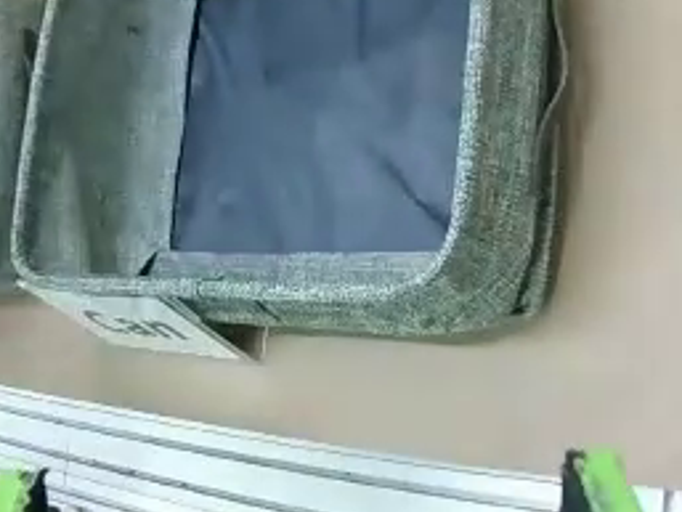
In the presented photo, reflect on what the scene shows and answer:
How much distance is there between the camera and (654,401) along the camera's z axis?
37.9cm

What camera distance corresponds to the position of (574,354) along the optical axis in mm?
404

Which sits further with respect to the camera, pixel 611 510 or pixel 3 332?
pixel 3 332

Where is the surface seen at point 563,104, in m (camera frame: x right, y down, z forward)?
(0.101, -0.068, 0.421)

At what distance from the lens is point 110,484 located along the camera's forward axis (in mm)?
765

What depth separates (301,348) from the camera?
0.493m

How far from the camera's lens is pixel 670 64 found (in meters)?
0.394

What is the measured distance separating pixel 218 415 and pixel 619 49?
286 millimetres

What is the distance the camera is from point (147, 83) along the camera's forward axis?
576mm

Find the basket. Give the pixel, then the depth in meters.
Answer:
[500, 83], 0.366 meters

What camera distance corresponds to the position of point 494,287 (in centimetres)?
38.4

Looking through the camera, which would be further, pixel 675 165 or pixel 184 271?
pixel 184 271

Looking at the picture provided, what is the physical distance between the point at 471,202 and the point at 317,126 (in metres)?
0.166

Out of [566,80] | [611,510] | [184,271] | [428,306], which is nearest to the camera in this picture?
[611,510]

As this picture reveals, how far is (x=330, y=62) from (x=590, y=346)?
0.677 ft

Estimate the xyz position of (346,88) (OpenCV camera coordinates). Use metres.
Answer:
(0.003, -0.087, 0.491)

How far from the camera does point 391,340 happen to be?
46.2 cm
